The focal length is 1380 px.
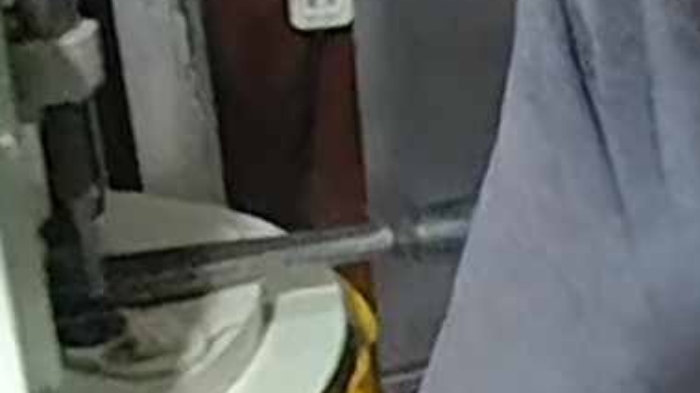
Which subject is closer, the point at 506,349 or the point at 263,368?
the point at 506,349

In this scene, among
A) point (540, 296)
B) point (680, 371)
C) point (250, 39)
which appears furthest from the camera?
point (250, 39)

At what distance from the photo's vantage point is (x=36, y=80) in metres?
0.56

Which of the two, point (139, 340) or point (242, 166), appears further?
point (242, 166)

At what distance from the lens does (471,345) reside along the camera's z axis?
29.8 centimetres

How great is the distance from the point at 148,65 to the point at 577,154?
136.7 centimetres

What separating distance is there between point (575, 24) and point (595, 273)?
4.8cm

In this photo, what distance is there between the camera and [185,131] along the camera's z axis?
1.71 m

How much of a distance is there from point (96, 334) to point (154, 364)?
4.7cm

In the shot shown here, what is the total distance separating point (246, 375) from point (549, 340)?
0.39 meters

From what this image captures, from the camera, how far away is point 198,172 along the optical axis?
1.74m

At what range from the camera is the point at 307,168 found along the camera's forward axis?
0.96m

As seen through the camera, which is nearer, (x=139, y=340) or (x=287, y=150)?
(x=139, y=340)

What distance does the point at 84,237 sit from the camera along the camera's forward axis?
2.161ft

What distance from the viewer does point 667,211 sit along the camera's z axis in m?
0.25

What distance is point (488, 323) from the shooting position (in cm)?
29.5

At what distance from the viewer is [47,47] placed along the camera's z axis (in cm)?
55.7

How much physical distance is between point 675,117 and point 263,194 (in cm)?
68.7

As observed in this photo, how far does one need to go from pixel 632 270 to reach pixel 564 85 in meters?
0.04

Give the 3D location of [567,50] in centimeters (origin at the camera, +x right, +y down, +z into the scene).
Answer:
(4.1, -2.8, 25.9)

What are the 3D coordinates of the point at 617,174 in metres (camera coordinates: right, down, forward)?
(0.049, -0.004, 0.254)

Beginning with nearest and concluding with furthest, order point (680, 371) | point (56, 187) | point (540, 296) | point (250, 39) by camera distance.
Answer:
point (680, 371), point (540, 296), point (56, 187), point (250, 39)

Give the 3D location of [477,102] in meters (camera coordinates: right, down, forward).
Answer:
(0.159, -0.118, 1.725)
